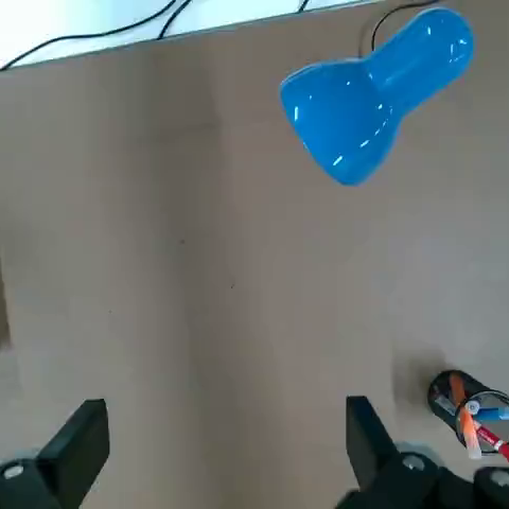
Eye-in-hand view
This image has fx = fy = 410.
**Question:** Please report the distance between the lens and the blue desk lamp @ <345, 106>. [centimeters]
**Answer:** About 30.7 cm.

**Question:** How far do the fingertips need to slide left or right to match up with the blue desk lamp @ <345, 106> (centimeters)?
**Answer:** About 7.6 cm to the right, I think.

**Question:** Which direction, up or down in its own view, must the hand go to point right at the blue desk lamp @ <345, 106>?
**Answer:** Go up to aim at the blue desk lamp @ <345, 106>.

